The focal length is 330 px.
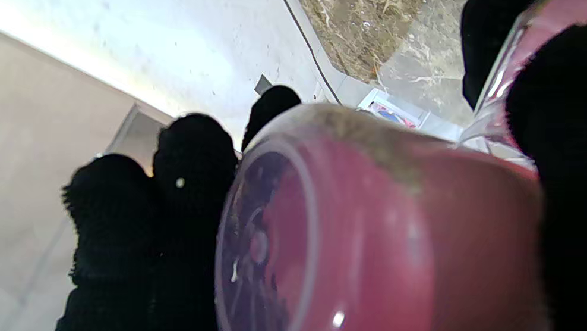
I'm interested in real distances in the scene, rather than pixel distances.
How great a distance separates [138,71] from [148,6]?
0.271ft

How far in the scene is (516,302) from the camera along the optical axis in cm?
6.0

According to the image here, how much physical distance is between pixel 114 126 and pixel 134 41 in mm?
123

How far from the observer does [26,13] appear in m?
0.293

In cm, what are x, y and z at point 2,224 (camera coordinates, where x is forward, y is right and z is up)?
(39.0, -37.8, -7.6)

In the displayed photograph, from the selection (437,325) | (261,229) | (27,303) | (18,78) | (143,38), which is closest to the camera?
(437,325)

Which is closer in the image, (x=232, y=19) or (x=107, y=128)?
(x=107, y=128)

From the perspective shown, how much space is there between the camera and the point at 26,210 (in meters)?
0.407

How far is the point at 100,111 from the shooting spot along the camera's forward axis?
0.413 m

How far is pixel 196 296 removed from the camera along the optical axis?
0.088 meters

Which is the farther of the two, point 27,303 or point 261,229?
point 27,303

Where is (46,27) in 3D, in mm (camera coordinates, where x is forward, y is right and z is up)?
(312, -254, 142)

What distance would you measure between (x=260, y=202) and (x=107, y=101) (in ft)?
1.375

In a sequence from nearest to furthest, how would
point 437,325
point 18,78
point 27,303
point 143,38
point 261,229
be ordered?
point 437,325 < point 261,229 < point 18,78 < point 143,38 < point 27,303

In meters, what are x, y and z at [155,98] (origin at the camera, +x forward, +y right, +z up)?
(0.470, -0.206, 0.100)

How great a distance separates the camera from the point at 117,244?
0.080 metres

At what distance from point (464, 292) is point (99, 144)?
19.24 inches

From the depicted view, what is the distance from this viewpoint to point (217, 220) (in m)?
0.094

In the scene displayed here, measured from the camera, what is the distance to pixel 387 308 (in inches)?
2.44

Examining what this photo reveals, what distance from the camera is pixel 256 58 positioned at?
62.8 cm

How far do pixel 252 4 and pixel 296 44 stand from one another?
0.190 meters

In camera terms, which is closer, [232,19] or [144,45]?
[144,45]
